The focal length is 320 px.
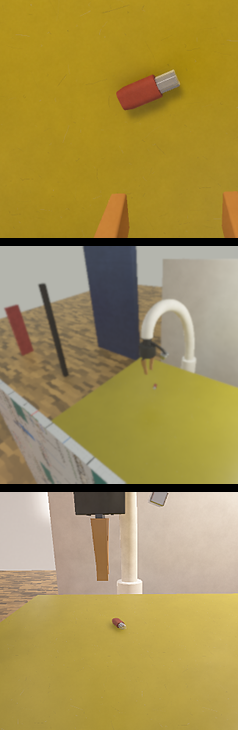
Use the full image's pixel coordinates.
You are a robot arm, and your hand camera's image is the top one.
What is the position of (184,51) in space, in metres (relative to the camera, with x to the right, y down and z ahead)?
(0.047, -0.049, 0.223)

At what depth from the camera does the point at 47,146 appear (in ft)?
0.896

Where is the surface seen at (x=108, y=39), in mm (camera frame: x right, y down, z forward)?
(-7, -58, 231)

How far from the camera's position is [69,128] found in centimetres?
26.3

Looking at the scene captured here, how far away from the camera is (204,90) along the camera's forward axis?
0.230 m

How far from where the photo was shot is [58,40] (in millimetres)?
239

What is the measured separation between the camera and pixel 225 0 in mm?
205

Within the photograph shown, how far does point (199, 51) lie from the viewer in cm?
22.1

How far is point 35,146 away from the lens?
27.5 centimetres

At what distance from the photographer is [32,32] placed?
0.240 m

